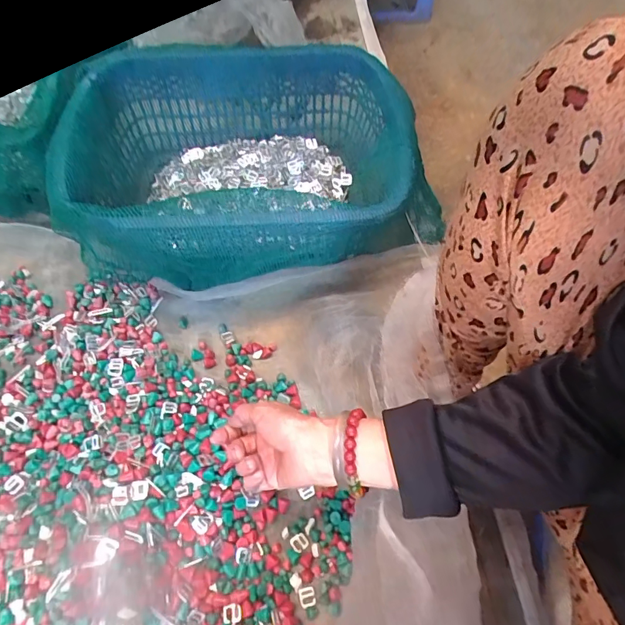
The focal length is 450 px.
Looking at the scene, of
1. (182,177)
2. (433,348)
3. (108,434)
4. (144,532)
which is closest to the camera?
(433,348)

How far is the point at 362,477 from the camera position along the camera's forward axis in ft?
1.197

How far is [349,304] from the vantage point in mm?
587

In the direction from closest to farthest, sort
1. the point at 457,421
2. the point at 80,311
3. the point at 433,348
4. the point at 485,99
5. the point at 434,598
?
the point at 457,421
the point at 434,598
the point at 433,348
the point at 80,311
the point at 485,99

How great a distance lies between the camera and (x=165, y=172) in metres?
0.742

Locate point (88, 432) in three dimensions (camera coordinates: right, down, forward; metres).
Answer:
(-0.273, 0.146, 0.545)

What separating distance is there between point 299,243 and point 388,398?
0.757 ft

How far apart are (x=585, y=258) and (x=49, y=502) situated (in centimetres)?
56.7

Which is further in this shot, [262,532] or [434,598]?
[262,532]

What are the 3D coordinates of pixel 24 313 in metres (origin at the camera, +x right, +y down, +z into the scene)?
(-0.404, 0.002, 0.628)

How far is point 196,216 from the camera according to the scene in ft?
1.705

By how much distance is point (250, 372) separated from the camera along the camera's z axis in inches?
23.34

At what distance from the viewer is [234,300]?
2.116ft

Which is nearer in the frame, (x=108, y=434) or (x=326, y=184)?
(x=108, y=434)

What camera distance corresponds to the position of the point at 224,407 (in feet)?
1.879

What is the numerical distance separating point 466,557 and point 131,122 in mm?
760

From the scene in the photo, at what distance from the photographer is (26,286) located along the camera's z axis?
0.652 meters

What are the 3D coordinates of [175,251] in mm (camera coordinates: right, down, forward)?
(-168, -75, 548)

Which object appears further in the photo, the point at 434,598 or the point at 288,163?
the point at 288,163

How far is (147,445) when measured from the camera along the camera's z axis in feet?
1.765

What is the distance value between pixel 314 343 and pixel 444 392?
0.609 feet

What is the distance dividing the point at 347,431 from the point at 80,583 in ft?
1.069

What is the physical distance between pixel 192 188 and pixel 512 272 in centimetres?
57.3
